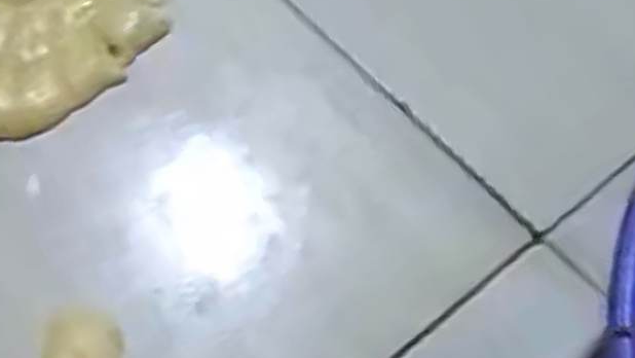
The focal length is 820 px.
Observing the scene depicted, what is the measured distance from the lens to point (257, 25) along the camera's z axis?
1.881 feet

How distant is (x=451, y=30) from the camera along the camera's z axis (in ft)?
2.361

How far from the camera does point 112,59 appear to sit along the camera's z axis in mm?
551

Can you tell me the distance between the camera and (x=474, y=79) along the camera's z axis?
0.732m

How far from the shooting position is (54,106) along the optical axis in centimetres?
52.6

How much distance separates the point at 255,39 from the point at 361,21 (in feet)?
0.546

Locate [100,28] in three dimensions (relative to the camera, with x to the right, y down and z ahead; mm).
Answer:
(-151, -105, 558)

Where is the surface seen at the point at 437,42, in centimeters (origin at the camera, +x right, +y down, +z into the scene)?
(9.5, -11.2, 72.3)

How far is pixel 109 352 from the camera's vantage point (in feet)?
1.500

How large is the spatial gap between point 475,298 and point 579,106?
0.283 metres

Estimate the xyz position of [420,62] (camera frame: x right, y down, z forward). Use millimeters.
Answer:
(82, -97, 727)

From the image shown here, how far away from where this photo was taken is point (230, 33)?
1.865 feet

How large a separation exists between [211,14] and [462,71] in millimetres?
246

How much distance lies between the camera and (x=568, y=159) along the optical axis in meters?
0.738

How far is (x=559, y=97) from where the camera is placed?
73.3 centimetres
